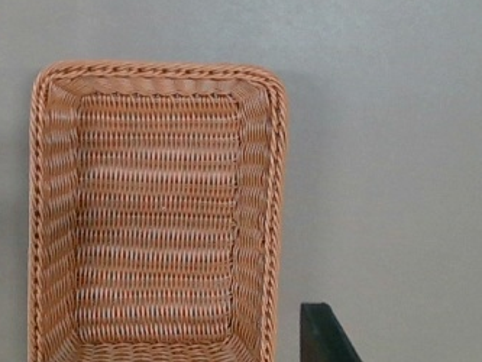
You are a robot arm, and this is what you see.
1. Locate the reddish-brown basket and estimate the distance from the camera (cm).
(157,232), 59.8 centimetres
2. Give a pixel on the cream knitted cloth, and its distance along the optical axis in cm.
no cream knitted cloth in view
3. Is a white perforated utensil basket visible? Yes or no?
no
